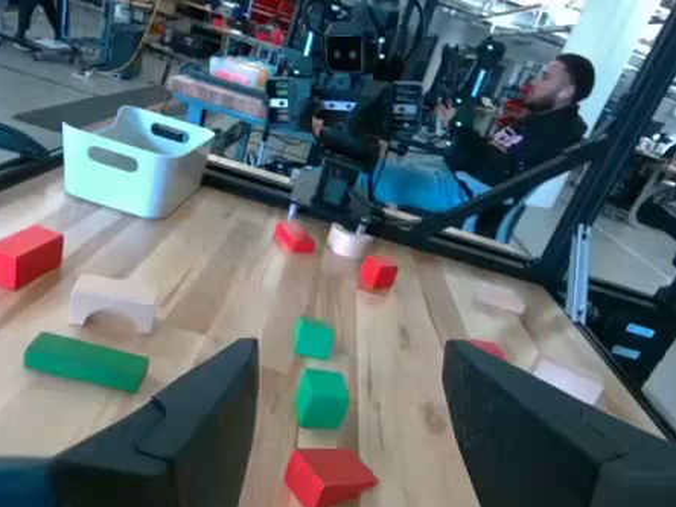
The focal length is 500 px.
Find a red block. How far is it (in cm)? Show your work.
Location: (23, 256)
Edges: (12, 235), (34, 279)
Span in the image = √((34 − 12)² + (279 − 235)²) = 49 px
True span ≈ 3.9 cm
Depth = focal length × true span / span in the image = 500 × 3.9 / 49 = 39.8 cm
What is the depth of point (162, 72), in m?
4.880
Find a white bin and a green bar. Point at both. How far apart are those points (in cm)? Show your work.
White bin: at (134, 162), depth ≈ 55.7 cm
Green bar: at (63, 357), depth ≈ 32.5 cm
Offset in the image plane ≈ 18.8 cm
Depth offset = 55.7 − 32.5 = 23.2 cm
Straight-line distance = √(offset in the image plane² + depth offset²) = √(18.8² + 23.2²) = 29.9 cm
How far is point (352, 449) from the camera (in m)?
0.346
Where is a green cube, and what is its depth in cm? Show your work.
Location: (323, 393)
Edges: (319, 428), (325, 371)
Span in the image = √((325 − 319)² + (428 − 371)²) = 57 px
True span ≈ 4.1 cm
Depth = focal length × true span / span in the image = 500 × 4.1 / 57 = 36.0 cm
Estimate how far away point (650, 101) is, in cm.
65.7
